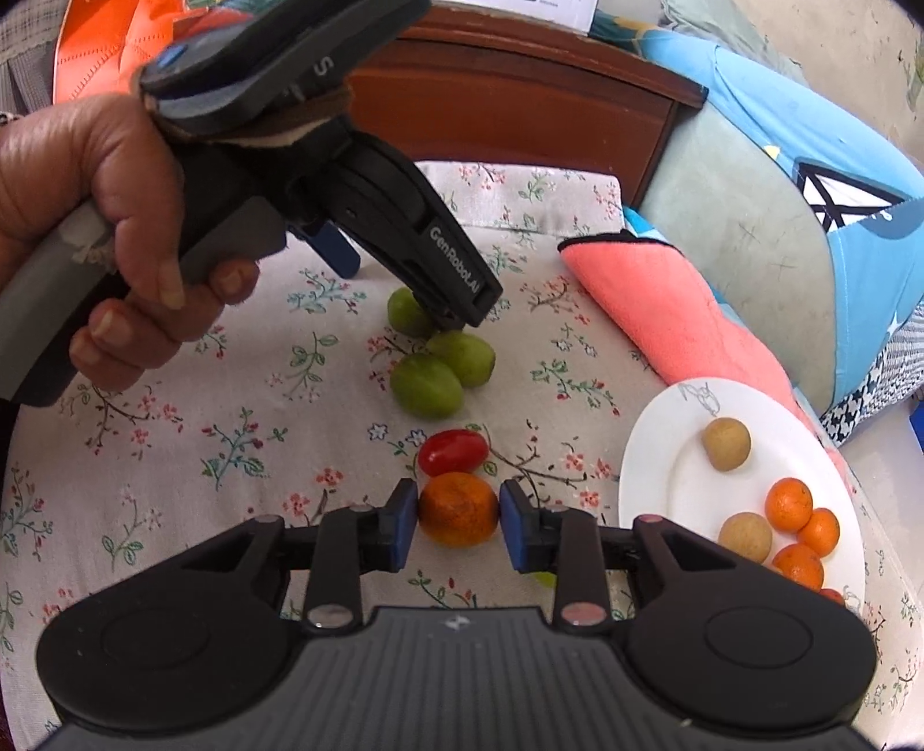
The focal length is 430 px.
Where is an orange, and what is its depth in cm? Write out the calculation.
Location: (457, 506)
Opposite edges: (458, 472), (458, 546)
Span in the image = 546 − 472 = 74 px
Physical span ≈ 2.4 cm
Distance = focal length × physical span ÷ span in the image = 430 × 2.4 ÷ 74 = 13.9 cm
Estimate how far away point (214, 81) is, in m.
0.07
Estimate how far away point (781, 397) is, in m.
0.25
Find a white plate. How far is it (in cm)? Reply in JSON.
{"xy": [669, 478], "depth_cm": 19.6}
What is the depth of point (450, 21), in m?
0.23
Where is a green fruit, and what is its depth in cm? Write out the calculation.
Location: (425, 384)
Opposite edges: (399, 361), (452, 414)
Span in the image = √((452 − 399)² + (414 − 361)²) = 75 px
Physical span ≈ 3.4 cm
Distance = focal length × physical span ÷ span in the image = 430 × 3.4 ÷ 75 = 19.5 cm
